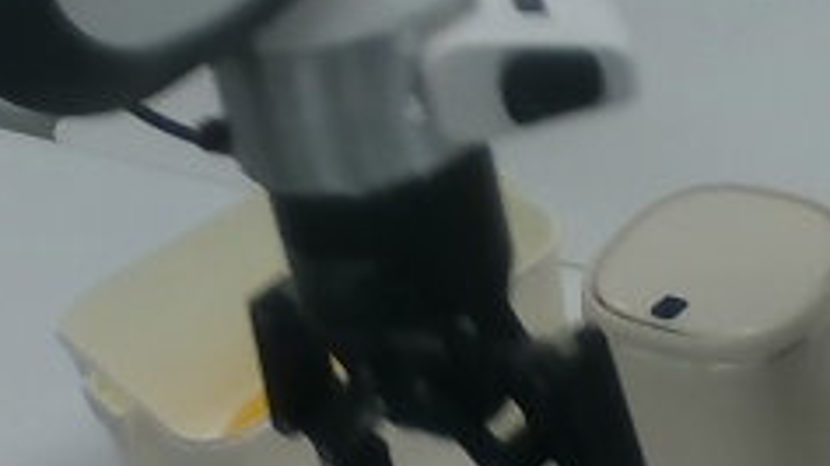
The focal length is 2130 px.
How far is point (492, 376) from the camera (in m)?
0.680
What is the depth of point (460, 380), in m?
0.689
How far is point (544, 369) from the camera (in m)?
0.658
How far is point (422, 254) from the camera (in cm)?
65.7
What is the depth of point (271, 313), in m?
0.739
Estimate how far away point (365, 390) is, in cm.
71.2
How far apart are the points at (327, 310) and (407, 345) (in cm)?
3.9
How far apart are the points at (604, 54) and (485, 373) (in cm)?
11.2
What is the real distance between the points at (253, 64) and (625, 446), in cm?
17.4
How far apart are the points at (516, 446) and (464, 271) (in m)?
0.066
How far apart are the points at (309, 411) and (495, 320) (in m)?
0.112
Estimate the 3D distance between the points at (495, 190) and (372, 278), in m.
0.050
